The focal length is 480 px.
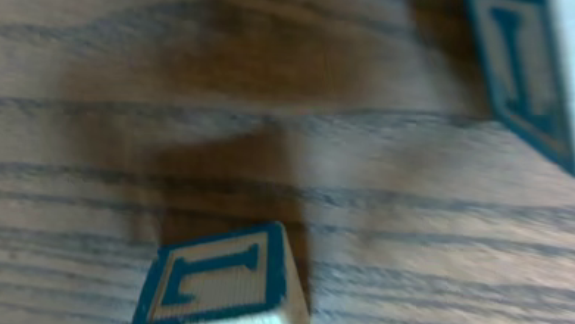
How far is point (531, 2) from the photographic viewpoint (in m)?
0.066

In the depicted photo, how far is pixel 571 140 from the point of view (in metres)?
0.070

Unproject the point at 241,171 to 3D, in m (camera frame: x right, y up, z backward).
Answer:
(-0.010, -0.002, -0.102)

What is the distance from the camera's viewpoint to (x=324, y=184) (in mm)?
104

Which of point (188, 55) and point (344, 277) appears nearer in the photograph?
point (188, 55)

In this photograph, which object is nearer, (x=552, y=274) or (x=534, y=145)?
(x=534, y=145)

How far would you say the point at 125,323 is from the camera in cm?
11.7

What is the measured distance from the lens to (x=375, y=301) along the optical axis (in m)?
0.116

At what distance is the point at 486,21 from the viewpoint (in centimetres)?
8.4

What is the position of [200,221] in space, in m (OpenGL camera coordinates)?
(-0.020, -0.014, -0.106)

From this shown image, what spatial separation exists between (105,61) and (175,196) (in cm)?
3.2

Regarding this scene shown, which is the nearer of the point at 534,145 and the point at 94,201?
the point at 534,145

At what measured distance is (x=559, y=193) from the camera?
10.6cm

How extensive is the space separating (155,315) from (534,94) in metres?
0.072

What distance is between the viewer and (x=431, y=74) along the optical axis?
0.096 m

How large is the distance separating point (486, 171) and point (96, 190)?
0.083m

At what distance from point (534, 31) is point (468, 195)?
0.045m

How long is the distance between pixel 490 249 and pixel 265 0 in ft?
0.238

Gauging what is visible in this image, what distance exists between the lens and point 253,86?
0.095 m

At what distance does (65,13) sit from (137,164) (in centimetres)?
3.3

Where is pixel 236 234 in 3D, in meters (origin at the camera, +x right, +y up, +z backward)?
(-0.012, -0.016, -0.105)
